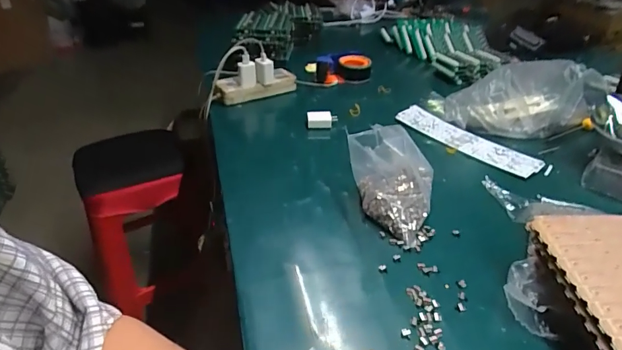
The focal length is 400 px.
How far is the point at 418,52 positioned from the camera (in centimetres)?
125.2

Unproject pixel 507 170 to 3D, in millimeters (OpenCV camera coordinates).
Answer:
(347, -8, 708)

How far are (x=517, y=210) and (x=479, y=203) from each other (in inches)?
2.16

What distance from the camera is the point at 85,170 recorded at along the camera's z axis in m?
1.361

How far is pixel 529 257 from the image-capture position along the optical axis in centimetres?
48.6

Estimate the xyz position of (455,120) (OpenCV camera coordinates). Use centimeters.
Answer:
(30.9, -11.7, 85.8)

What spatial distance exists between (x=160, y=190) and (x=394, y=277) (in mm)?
826

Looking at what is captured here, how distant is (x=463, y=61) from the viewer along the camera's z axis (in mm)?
1096

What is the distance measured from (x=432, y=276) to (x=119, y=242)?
3.470ft

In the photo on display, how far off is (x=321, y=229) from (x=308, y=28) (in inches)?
42.19

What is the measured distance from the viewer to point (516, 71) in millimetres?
912

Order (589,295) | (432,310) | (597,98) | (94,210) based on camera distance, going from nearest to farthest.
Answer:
(589,295) → (432,310) → (597,98) → (94,210)

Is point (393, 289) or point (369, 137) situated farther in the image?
point (369, 137)

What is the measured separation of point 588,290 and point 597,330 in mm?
40

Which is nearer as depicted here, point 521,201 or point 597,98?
point 521,201

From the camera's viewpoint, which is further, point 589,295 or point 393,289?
point 393,289

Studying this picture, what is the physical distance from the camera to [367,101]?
1036 mm

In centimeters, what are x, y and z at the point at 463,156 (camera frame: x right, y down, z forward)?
(28.4, -3.5, 74.9)

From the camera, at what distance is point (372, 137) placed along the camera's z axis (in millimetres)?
611

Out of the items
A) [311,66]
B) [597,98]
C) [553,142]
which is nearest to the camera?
[597,98]

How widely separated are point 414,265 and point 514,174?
311 mm

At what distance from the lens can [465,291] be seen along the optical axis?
46.7cm

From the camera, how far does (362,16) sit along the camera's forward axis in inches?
71.38
